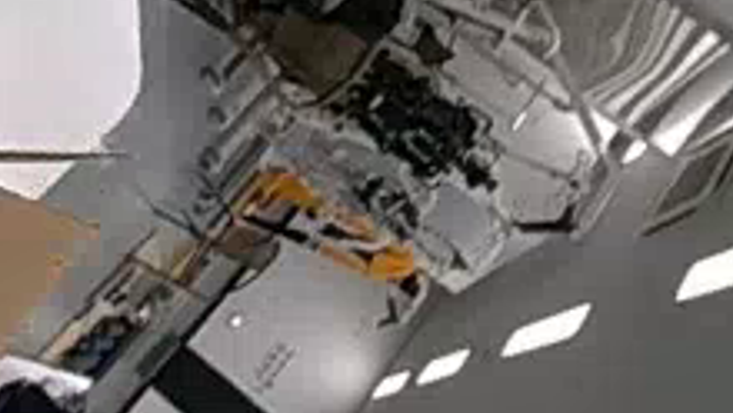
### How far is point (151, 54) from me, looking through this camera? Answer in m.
~2.759 m

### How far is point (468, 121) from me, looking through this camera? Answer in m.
~2.976 m

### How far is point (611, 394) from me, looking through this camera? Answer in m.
~4.351 m

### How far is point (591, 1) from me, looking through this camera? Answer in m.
~4.397 m

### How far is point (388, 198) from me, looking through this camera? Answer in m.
~4.239 m

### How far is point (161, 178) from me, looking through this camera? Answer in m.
~3.949 m

